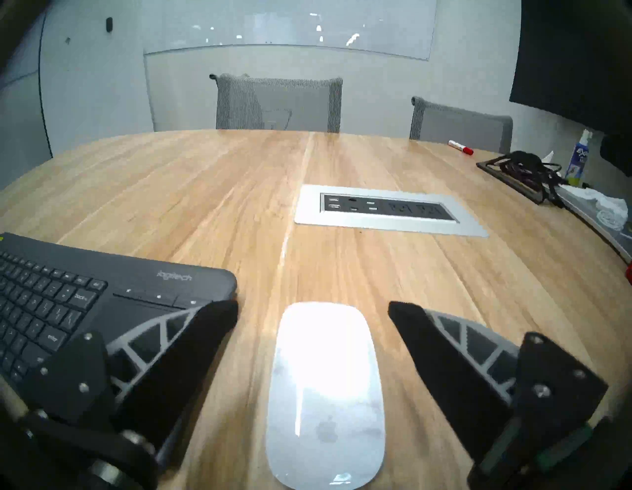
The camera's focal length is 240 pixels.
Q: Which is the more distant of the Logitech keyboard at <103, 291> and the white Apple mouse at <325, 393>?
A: The Logitech keyboard
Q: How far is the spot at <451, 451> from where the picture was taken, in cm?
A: Around 10.0 cm
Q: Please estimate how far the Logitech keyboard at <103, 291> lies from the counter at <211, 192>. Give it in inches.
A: Around 8.6 in
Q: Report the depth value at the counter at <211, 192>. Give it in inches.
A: Around 13.4 in
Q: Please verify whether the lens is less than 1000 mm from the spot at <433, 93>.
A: Nope
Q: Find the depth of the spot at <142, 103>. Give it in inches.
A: Around 80.6 in
